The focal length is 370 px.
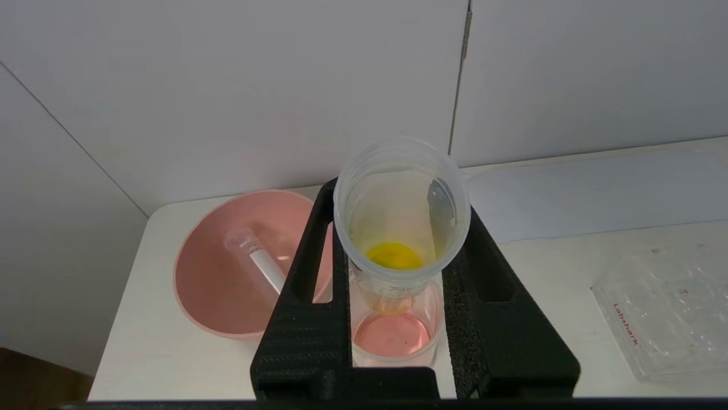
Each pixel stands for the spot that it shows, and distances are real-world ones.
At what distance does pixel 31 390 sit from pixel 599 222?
1.53 metres

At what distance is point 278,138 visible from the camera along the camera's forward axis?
1.342ft

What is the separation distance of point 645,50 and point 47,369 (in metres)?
1.62

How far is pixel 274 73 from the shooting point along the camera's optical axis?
13.67 inches

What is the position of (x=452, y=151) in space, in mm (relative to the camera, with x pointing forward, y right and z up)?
(454, 114, 63)

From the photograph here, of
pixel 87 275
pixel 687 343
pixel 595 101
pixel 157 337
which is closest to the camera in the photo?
pixel 687 343

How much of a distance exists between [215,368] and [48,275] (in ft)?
1.28

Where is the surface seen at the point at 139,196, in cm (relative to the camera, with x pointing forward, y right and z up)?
(45.4, -27.5, 0.8)

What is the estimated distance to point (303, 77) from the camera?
35.4cm

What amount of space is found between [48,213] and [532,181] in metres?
0.60

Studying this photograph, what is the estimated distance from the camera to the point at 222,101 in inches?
14.37

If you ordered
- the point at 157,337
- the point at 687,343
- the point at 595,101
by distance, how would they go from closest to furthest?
1. the point at 687,343
2. the point at 157,337
3. the point at 595,101

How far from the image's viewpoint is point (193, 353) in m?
0.36

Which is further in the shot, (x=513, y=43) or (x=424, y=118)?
(x=424, y=118)

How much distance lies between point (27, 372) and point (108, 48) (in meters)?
1.33

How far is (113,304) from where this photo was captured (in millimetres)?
647

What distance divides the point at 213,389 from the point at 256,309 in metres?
0.08

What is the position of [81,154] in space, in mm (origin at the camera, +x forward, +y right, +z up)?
(392, -301, 51)

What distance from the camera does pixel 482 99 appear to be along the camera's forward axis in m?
0.40

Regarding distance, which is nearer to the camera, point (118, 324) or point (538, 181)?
point (118, 324)

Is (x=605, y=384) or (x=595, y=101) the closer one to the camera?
(x=605, y=384)

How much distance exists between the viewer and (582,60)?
0.36 meters

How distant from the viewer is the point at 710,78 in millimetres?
396
